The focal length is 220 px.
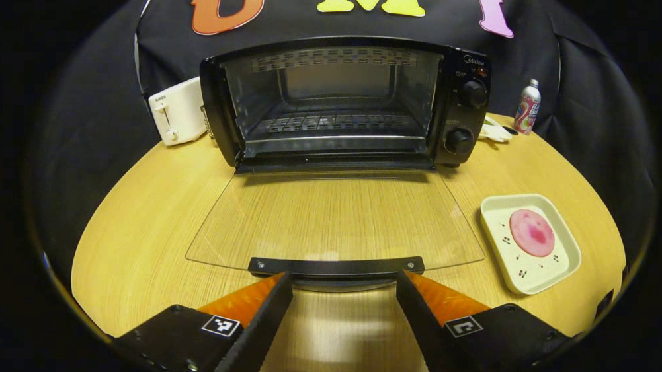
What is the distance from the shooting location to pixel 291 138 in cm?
26.1

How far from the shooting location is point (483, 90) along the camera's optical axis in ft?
0.53

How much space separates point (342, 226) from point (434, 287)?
0.371ft

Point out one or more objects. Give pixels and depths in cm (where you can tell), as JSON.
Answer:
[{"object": "white toaster", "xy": [176, 111]}, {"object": "drink can", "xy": [527, 108]}, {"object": "pink round food", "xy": [531, 232]}, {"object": "white square plate", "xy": [497, 211], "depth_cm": 19.2}, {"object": "round wooden table", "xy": [140, 211]}, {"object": "black electric oven", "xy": [345, 102], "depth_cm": 36.5}]

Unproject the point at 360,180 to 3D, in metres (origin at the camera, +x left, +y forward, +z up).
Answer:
(-0.036, 0.257, 0.008)

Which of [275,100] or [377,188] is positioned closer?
[377,188]

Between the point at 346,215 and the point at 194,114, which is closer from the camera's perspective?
the point at 346,215

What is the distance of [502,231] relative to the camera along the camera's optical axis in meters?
0.17

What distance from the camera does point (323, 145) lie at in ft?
0.84

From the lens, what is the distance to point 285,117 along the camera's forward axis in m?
0.32

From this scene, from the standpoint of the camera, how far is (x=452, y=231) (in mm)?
181

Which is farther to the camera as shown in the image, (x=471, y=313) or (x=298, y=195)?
(x=298, y=195)

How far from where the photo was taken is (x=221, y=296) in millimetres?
144

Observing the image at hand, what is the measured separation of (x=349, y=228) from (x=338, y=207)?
33mm

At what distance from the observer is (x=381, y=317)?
0.13m

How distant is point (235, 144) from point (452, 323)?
0.937 feet

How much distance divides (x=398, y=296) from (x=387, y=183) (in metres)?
0.15

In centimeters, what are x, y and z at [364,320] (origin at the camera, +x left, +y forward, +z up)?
(-2.2, 12.7, -11.5)
